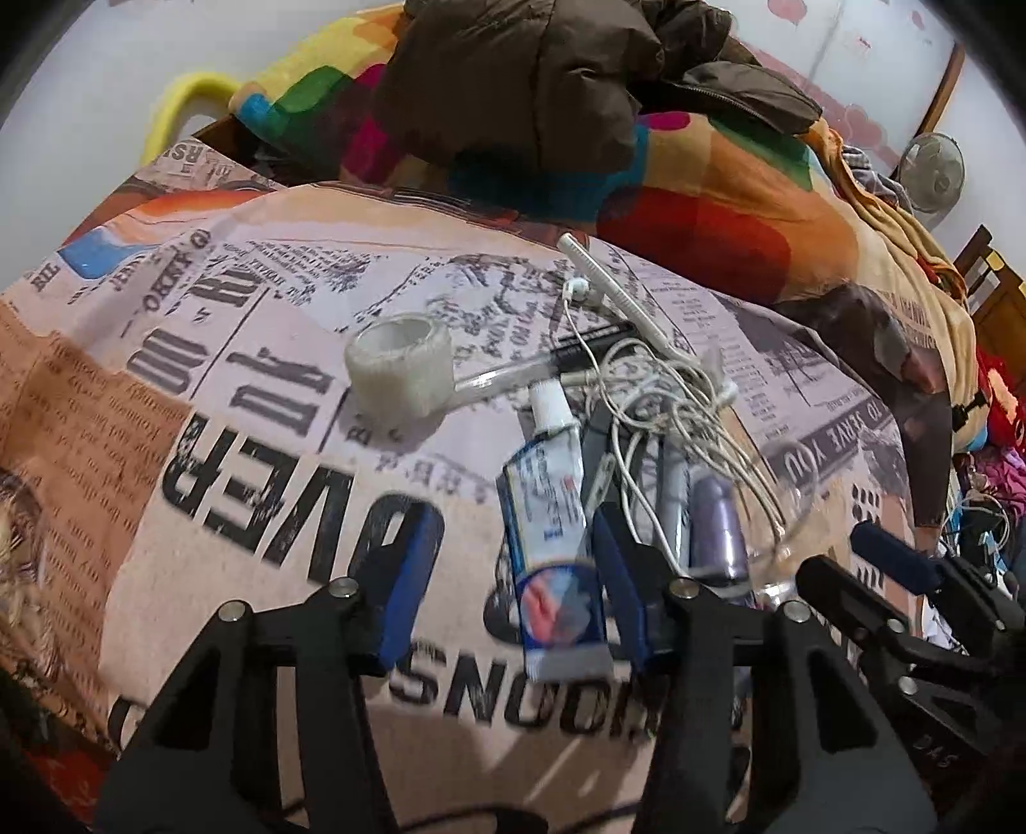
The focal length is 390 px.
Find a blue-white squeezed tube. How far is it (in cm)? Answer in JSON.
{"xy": [557, 583], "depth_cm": 11.5}
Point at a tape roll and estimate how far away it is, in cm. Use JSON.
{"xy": [401, 357], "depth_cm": 12.3}
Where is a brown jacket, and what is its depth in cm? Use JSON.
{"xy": [525, 82], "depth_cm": 16.6}
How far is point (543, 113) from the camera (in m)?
0.18
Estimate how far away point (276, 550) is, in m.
0.11
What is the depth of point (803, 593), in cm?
10.6
